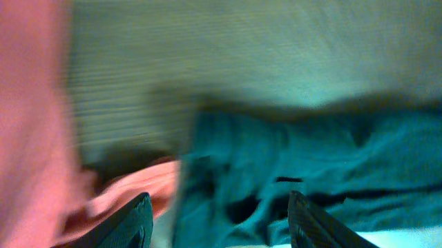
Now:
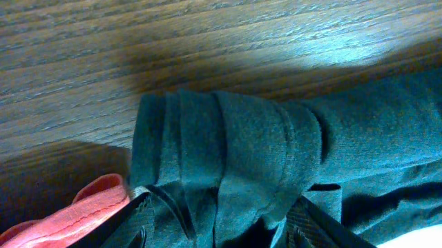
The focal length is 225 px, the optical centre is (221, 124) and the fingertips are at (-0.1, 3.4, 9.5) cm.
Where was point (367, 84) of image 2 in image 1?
[313, 118]
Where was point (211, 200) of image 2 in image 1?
[226, 172]
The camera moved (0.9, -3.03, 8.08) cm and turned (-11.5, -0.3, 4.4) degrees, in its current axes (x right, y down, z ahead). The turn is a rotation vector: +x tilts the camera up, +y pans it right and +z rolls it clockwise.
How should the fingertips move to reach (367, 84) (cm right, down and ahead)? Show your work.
Match in image 1: (313, 118)
Lens distortion: small
Corrected for the turn = (313, 118) rotated by (11.5, 0.3, -4.4) degrees = (315, 64)
Disparity in x = 315 − 367 = -52 px
Pixels from centre = 315 − 221 = 94 px
Depth = (focal length × move right − pixels from centre × move ahead) / disparity = (225 × 0.9 − 94 × 8.08) / (-52) = (202.5 − 759.52) / (-52) = -557.02 / (-52) = 10.7 cm
Right of the camera = (x − centre x) × depth / focal length = (367 − 221) × 10.7 / 225 = 6.9 cm
Down from the camera = (y − centre y) × depth / focal length = (84 − 124) × 10.7 / 225 = -1.9 cm
Offset = (right, down, depth) − fingertips = (6.9, -1.9, 10.7) − (-0.1, 3.4, 9.5) = (7.0, -5.3, 1.2) cm
Between the fingers? no
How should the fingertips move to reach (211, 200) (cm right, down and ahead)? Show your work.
Match in image 1: (226, 172)
Lens distortion: small
Corrected for the turn = (226, 172) rotated by (11.5, 0.3, -4.4) degrees = (229, 126)
Disparity in y = 126 − 200 = -74 px
Pixels from centre = 126 − 124 = 2 px
Depth = (focal length × move down − pixels from centre × move ahead) / disparity = (225 × (-3.03) − 2 × 8.08) / (-74) = (-681.75 − 16.16) / (-74) = -697.91 / (-74) = 9.4 cm
Right of the camera = (x − centre x) × depth / focal length = (211 − 221) × 9.4 / 225 = -0.4 cm
Down from the camera = (y − centre y) × depth / focal length = (200 − 124) × 9.4 / 225 = 3.2 cm
Offset = (right, down, depth) − fingertips = (-0.4, 3.2, 9.4) − (-0.1, 3.4, 9.5) = (-0.3, -0.2, -0.1) cm
Between the fingers? yes
